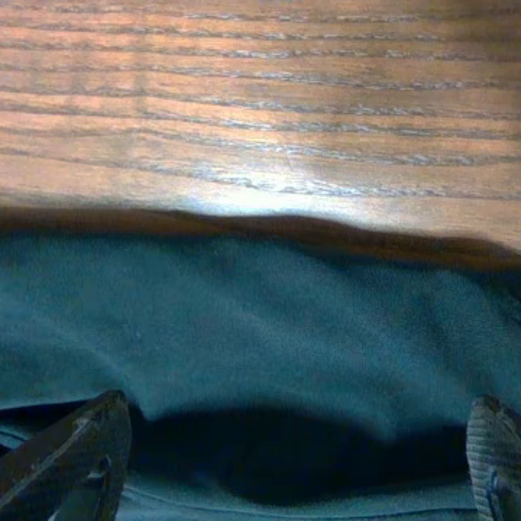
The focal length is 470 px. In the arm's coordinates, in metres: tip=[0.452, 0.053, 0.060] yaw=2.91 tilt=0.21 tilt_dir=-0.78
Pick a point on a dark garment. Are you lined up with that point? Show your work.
Dark garment: pixel (301, 363)
Spot straight below the gripper: (334, 309)
Offset right in the image ≈ -0.011 m
Offset up in the image ≈ -0.023 m
Image right, in the arm's axes = (cos(yaw), sin(yaw)) = (cos(2.91), sin(2.91)) = (-0.973, 0.230)
Image up, in the arm's axes = (-sin(yaw), cos(yaw)) = (-0.230, -0.973)
Move = offset right × image right + offset up × image up = -0.011 × (-0.973, 0.230) + (-0.023) × (-0.230, -0.973) = (0.016, 0.020) m
Target = tip + move = (0.452, 0.053) + (0.016, 0.020) = (0.468, 0.073) m
Length of the move = √(0.016² + 0.020²) = 0.026 m
Lined up (within 0.02 m)? 0.026 ≥ 0.02, so no
